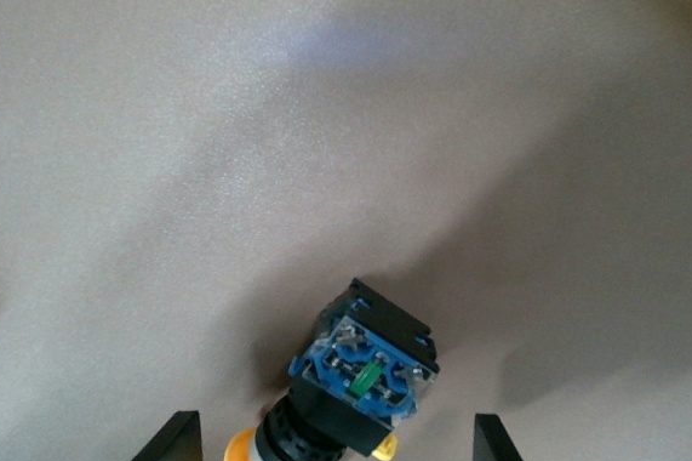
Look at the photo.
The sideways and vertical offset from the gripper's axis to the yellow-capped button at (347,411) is 0.1 inches to the right and 0.7 inches up.
